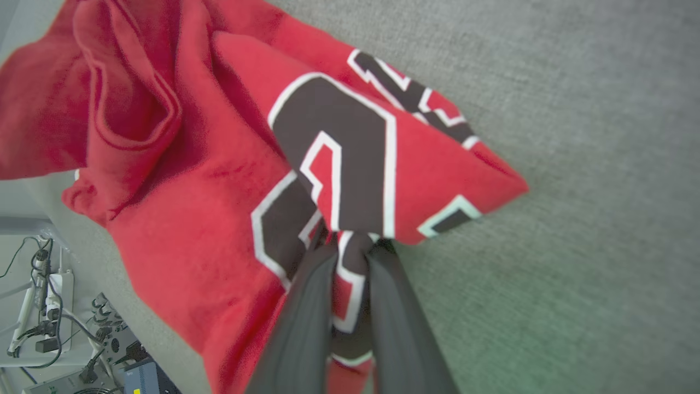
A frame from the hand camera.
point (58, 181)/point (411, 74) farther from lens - Point (58, 181).
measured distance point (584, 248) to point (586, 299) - 0.6 inches.
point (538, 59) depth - 3.5 inches.
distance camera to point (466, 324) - 3.6 inches.
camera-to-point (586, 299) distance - 3.1 inches.
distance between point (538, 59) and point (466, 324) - 3.7 inches.
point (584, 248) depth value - 3.1 inches.
